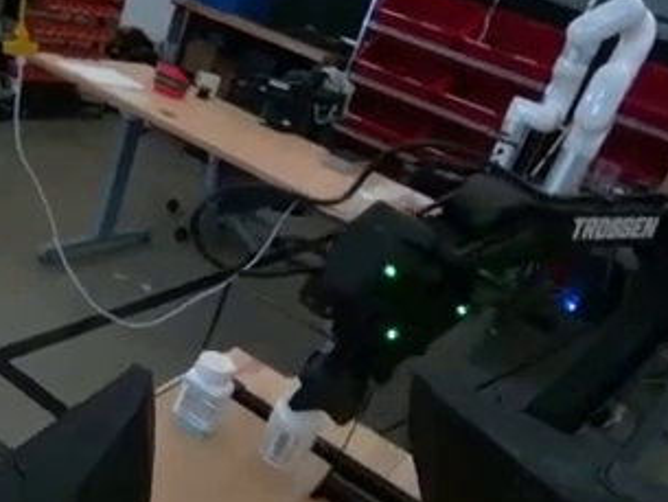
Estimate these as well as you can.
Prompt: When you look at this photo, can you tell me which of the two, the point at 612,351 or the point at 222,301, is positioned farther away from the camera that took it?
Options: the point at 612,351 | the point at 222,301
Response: the point at 222,301

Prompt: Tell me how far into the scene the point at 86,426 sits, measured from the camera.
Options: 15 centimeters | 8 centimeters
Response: 8 centimeters

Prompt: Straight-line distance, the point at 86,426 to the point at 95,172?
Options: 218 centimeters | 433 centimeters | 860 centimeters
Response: 433 centimeters

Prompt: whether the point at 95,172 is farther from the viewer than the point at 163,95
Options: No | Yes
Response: Yes

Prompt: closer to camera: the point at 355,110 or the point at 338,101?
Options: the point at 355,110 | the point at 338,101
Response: the point at 338,101

